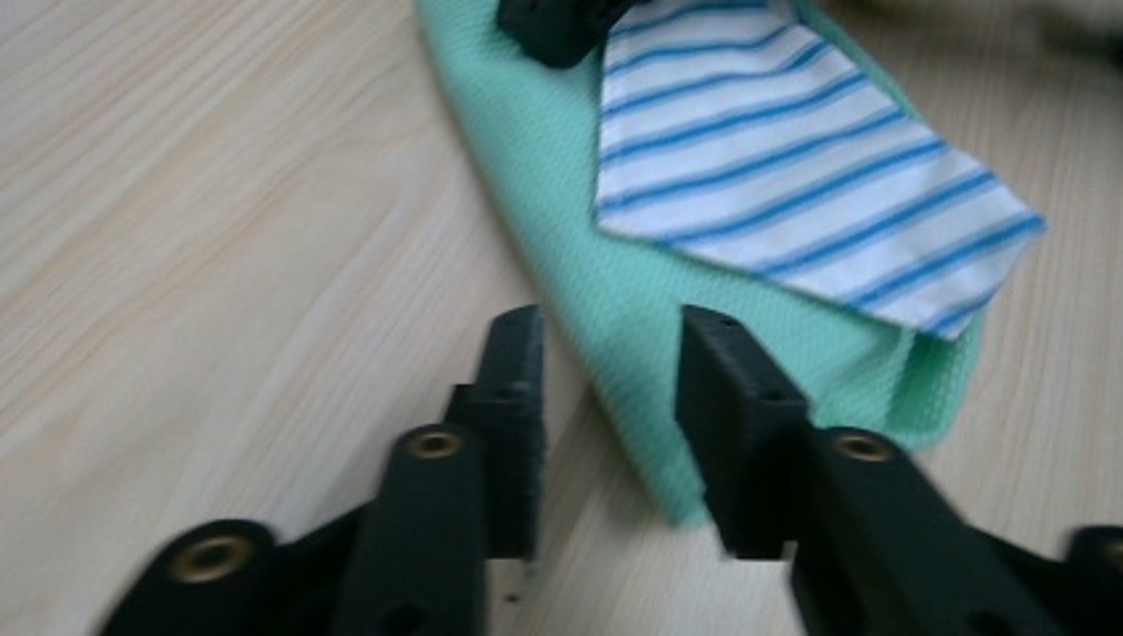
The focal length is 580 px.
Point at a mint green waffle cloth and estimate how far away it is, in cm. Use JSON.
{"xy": [878, 374], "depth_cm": 13.9}
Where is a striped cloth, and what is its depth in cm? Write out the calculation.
Location: (777, 176)
Edge pixels: (602, 88), (1041, 227)
Size in the image = sqrt((1041 - 602)**2 + (227 - 88)**2) = 460 px
Physical size ~ 11.6 cm
Distance = focal length * physical size / size in the image = 580 * 11.6 / 460 = 14.6 cm
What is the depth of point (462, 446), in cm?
6.9
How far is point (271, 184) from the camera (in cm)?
15.3
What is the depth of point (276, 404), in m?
0.131
